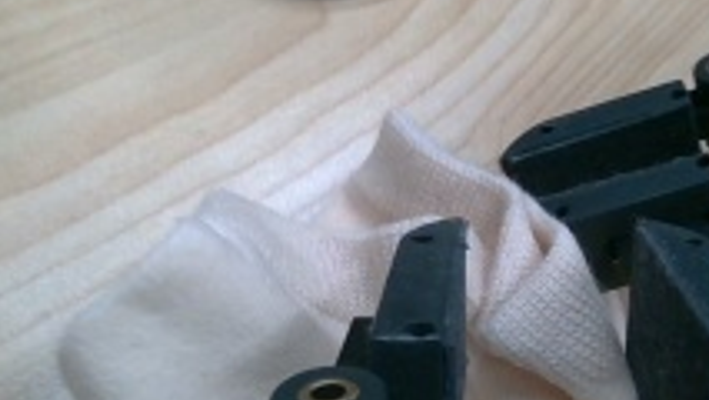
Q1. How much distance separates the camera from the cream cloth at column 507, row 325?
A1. It's about 9.5 centimeters away.

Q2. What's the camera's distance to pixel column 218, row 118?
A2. 18.1 centimeters or so.

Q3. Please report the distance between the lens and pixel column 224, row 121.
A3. 18.1 centimeters.

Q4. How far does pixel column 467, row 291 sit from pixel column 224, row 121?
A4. Approximately 9.4 centimeters.

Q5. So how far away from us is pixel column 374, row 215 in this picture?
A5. That's 15.2 centimeters.

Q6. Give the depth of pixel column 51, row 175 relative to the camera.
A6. Pixel column 51, row 175 sits about 16.3 centimeters away.

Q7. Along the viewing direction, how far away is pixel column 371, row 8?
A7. It's roughly 21.7 centimeters from the lens.

